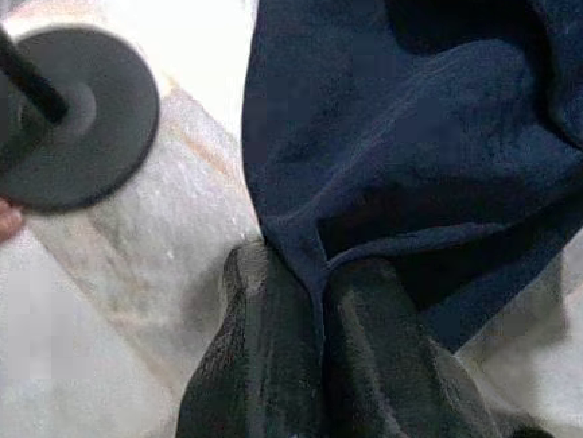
Input: Report the depth value at pixel (43, 57).
Output: The depth is 75.7 cm.
Input: Estimate how far from the lens pixel (283, 151) is.
Output: 10.4 cm or so.
Input: Not the pixel distance, the real one: how far is pixel (306, 396) from pixel (156, 84)?
Output: Approximately 75.8 cm.
Input: Tell me which of pixel (156, 84) and pixel (306, 396) sits nearer to the lens.
Output: The nearer one is pixel (306, 396).
Input: how far away is pixel (11, 232) from the camera in this shot
Output: Around 71.8 cm.
Input: how far away is pixel (86, 413) from the camera in this shot
Output: Its depth is about 66.8 cm.
Input: How far back from the lens is pixel (22, 306)?
Output: It's 69.9 cm away.
